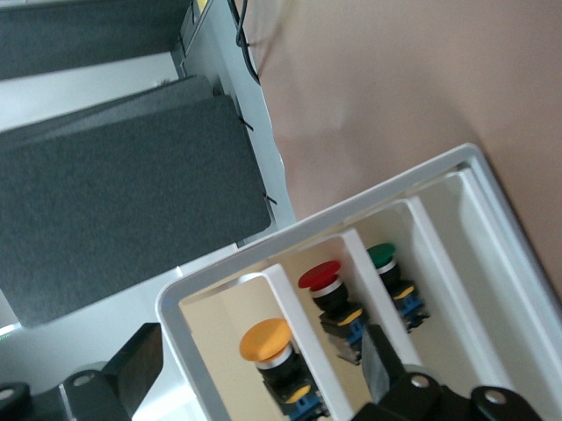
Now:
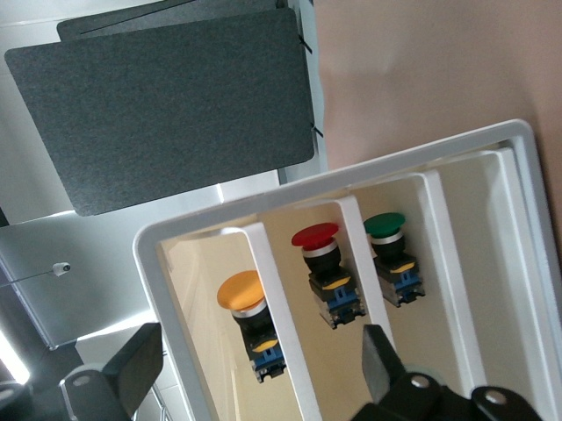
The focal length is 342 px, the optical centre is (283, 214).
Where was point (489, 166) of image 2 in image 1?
[455, 186]
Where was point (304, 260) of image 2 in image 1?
[313, 302]
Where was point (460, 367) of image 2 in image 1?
[483, 378]
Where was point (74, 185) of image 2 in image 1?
[19, 295]
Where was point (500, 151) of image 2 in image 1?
[461, 171]
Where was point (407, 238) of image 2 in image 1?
[401, 264]
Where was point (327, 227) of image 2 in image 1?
[329, 265]
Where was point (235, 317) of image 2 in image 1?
[261, 370]
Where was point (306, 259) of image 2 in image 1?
[316, 299]
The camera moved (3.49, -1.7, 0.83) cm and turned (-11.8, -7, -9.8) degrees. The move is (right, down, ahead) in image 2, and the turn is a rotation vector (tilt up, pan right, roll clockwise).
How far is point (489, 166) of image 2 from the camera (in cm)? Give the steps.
In image 1: (455, 186)
Lens distortion: small
Without the rotation = (455, 186) rotated by (11.8, 7, 9.8) degrees = (527, 146)
Disparity in x = 527 - 489 = 38 px
Pixels from centre = 527 - 283 = 244 px
Depth = (focal length * move right - pixels from centre * move ahead) / disparity = (342 * 3.49 - 244 * 0.83) / 38 = (1193.58 - 202.52) / 38 = 991.06 / 38 = 26.1 cm
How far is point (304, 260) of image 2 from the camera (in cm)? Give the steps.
In image 1: (313, 302)
Lens distortion: small
Without the rotation = (313, 302) rotated by (11.8, 7, 9.8) degrees = (345, 238)
Disparity in x = 345 - 304 = 41 px
Pixels from centre = 345 - 283 = 62 px
Depth = (focal length * move right - pixels from centre * move ahead) / disparity = (342 * 3.49 - 62 * 0.83) / 41 = (1193.58 - 51.46) / 41 = 1142.12 / 41 = 27.9 cm
